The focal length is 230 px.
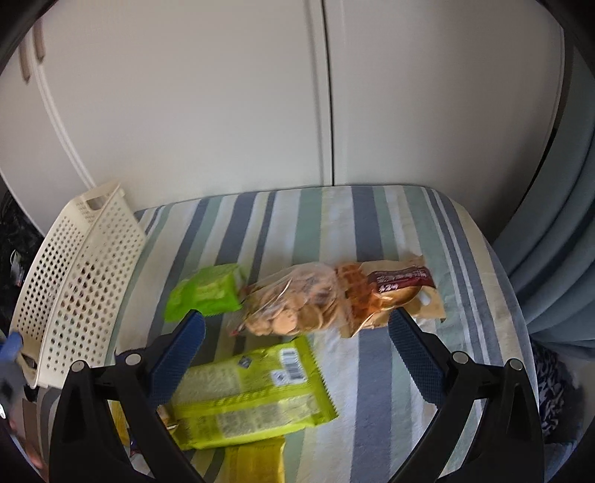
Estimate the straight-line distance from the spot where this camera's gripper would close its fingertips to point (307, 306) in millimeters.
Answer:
45

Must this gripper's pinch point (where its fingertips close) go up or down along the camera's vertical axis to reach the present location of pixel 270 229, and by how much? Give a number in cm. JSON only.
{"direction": "up", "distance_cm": 5.5}

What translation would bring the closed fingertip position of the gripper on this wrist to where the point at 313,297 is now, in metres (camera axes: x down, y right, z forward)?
(0.004, 0.011, 0.043)

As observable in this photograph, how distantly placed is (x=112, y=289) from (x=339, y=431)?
0.976ft

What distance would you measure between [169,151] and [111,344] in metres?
0.273

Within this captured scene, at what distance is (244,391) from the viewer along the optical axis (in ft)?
0.449

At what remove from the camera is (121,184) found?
0.304 meters

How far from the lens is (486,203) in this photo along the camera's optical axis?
0.333m

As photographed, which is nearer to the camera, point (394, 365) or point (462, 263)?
point (394, 365)

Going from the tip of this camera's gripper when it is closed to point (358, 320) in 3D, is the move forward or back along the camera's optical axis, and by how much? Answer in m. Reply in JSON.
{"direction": "forward", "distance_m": 0.047}

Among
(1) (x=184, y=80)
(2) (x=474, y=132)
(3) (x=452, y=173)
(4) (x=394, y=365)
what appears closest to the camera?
(4) (x=394, y=365)

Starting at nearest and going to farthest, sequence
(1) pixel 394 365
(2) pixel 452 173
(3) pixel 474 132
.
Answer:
(1) pixel 394 365, (3) pixel 474 132, (2) pixel 452 173

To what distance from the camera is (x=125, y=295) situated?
24.0cm

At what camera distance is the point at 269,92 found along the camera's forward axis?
0.726 ft

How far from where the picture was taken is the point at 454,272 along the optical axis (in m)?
0.215

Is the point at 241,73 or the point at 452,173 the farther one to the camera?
the point at 452,173

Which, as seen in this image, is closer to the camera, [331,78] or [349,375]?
[349,375]

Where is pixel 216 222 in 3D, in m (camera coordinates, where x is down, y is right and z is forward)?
(-0.030, -0.109, 0.300)

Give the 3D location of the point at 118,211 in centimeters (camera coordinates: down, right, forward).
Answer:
(-4.3, -23.2, 23.0)

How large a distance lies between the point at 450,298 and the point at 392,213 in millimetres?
132

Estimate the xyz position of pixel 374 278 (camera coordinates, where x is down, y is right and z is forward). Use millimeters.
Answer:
(30, 68, 194)

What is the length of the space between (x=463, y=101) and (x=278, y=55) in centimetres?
24.4

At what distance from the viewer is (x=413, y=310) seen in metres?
0.173

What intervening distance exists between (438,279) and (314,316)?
0.485ft

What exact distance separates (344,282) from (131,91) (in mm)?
350

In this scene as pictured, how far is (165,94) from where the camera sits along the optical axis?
8.10 inches

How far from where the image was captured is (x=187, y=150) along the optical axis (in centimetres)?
27.5
